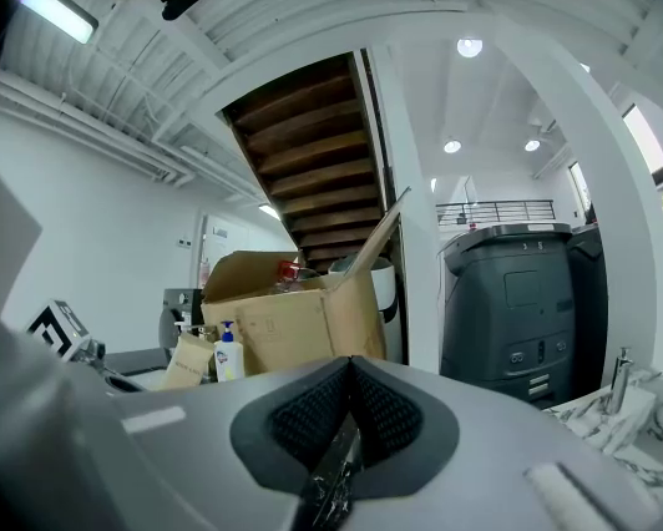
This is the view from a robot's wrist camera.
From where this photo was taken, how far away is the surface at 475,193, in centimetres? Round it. 459
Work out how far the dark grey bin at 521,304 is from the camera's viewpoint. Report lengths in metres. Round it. 0.47
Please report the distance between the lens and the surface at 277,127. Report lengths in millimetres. 1511
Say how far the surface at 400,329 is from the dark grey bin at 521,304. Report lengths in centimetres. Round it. 93
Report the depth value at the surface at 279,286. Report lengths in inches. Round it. 33
